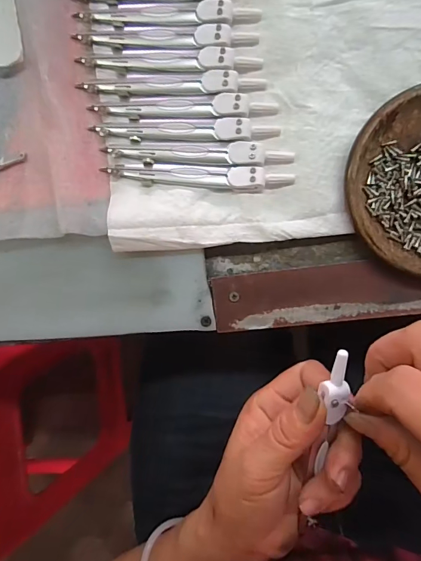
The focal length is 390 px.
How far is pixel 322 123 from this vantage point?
250 millimetres

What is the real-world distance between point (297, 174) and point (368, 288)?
0.087m

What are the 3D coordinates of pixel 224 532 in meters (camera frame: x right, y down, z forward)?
(0.008, 0.145, 0.234)

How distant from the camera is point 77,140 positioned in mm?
272

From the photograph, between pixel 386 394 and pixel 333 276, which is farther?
pixel 333 276

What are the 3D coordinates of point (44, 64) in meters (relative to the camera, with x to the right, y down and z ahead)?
(-0.114, -0.149, 0.265)

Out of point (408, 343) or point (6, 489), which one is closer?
point (408, 343)

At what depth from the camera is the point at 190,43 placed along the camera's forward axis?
0.259 meters

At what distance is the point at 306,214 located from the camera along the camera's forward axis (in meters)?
0.253

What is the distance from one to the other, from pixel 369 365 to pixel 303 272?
82mm

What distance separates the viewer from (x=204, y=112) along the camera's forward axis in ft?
0.849

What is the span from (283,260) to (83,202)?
142 millimetres

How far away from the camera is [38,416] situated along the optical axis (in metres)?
1.025

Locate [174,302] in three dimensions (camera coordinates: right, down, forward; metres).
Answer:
(-0.025, 0.015, 0.268)

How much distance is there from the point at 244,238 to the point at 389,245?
8.9 centimetres

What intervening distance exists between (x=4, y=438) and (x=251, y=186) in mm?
493

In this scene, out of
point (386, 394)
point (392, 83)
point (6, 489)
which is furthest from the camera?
point (6, 489)

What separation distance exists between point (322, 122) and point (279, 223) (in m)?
0.070

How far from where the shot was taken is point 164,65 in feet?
0.866

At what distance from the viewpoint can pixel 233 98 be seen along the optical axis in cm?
25.3

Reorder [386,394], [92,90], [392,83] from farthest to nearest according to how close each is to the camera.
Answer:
[92,90], [392,83], [386,394]

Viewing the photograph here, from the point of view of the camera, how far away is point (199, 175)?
10.26 inches
